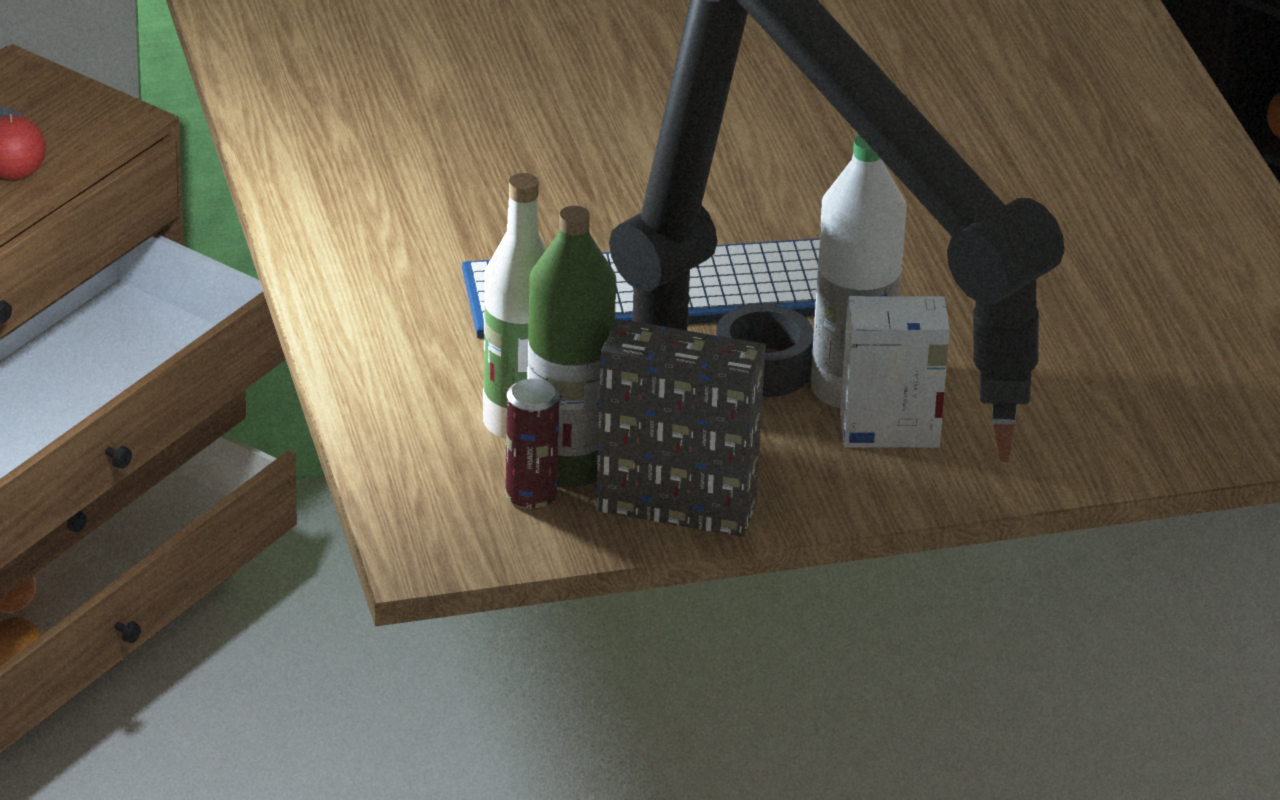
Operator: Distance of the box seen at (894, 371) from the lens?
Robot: 16.2 ft
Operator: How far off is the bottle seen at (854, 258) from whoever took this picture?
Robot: 16.2 ft
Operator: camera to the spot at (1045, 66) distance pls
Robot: 18.4 ft
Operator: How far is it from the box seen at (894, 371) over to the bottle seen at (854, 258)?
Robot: 0.4 ft
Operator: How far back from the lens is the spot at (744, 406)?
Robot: 15.7 ft
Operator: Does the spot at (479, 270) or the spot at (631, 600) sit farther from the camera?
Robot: the spot at (631, 600)
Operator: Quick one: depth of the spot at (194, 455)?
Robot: 19.6 ft
